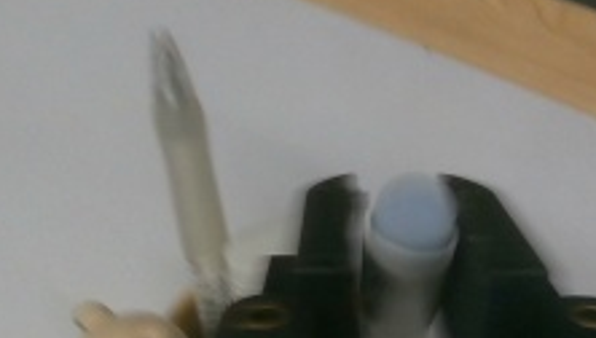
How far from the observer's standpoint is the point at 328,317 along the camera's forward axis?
0.255ft

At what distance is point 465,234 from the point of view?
8.5 cm

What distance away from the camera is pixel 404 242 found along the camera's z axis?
84mm

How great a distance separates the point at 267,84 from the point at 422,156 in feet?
0.298

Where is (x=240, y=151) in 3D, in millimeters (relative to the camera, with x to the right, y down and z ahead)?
(-27, -8, 282)

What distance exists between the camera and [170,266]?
250 mm

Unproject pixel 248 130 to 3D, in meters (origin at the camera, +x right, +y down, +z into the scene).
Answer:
(-0.024, -0.019, 0.289)

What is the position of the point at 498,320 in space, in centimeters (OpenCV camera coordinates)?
(2.6, 2.0, 7.5)

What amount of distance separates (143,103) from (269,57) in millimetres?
70

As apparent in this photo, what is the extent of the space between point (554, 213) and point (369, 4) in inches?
7.13

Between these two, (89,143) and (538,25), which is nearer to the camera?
(89,143)

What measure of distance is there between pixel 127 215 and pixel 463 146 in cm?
15.7

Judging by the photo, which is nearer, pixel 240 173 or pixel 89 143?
pixel 240 173

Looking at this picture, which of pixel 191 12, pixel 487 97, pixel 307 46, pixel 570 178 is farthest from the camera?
pixel 191 12

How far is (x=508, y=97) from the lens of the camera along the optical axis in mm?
283

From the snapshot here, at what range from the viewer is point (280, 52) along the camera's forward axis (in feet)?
1.043

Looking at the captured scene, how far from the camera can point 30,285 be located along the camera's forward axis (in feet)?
0.830

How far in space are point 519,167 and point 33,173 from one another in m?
0.229

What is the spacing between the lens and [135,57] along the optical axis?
328 millimetres

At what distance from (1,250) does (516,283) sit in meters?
0.250

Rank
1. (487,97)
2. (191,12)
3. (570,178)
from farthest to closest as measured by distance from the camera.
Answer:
(191,12), (487,97), (570,178)

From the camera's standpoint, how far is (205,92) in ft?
1.008
